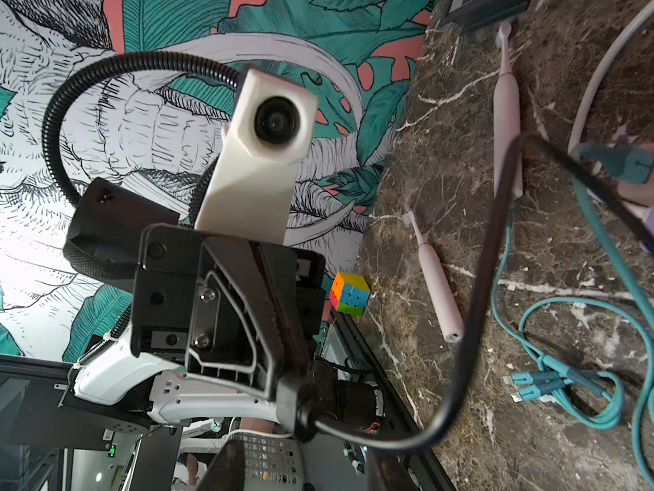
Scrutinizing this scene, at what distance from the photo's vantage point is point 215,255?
13.8 centimetres

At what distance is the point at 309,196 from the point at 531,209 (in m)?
0.45

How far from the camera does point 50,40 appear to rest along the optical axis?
52.2 centimetres

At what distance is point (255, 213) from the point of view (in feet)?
0.56

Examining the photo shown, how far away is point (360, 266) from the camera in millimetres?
681

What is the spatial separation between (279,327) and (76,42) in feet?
2.23

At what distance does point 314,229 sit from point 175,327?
573mm

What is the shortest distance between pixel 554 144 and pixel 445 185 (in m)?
0.15

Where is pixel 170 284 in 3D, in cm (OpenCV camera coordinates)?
(-7.7, 1.8, 15.2)

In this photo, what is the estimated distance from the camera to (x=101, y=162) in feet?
1.92

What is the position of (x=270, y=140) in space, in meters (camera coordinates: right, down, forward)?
(-0.027, -0.046, 0.153)

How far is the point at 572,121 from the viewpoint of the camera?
31.3cm

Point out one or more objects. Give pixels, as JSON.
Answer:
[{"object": "thin black cable", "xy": [482, 289]}, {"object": "teal cable", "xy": [592, 395]}]

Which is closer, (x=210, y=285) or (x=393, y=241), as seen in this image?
(x=210, y=285)

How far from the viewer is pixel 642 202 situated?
0.18 metres

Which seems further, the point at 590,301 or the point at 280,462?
the point at 280,462

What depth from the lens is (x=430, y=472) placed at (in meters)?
0.37
